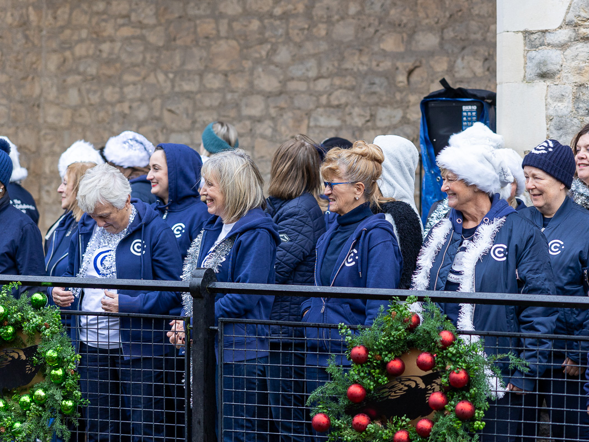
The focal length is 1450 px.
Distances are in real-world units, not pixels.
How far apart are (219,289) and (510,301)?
113cm

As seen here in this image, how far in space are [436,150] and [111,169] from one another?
5.01m

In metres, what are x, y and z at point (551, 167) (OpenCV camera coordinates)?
(1.18, -0.24, 6.64)

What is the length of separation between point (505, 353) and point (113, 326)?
2.42 metres

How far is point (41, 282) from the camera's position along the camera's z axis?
18.8 feet

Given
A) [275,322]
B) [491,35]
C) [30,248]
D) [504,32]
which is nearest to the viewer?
[275,322]

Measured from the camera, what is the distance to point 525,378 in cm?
511

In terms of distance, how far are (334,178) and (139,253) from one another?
1.15m

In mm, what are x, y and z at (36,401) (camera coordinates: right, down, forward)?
(-1016, 713, 5724)

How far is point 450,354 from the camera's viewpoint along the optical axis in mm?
4910

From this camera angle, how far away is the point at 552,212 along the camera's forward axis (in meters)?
6.81

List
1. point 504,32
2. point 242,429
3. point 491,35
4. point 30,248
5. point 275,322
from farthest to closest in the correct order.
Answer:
1. point 491,35
2. point 504,32
3. point 30,248
4. point 242,429
5. point 275,322

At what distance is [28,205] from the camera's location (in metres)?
10.8

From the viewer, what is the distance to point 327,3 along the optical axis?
15661mm

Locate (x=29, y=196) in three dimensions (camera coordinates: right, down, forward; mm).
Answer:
(-2018, -187, 11058)

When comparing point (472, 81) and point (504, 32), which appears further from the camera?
point (472, 81)

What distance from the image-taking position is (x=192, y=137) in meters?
16.8

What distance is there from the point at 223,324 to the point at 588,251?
6.14 feet

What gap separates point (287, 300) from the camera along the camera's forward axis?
23.7 ft

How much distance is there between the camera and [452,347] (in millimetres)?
4917

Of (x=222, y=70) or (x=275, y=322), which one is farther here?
(x=222, y=70)

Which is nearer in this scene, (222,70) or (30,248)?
(30,248)

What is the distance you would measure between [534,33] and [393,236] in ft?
10.6
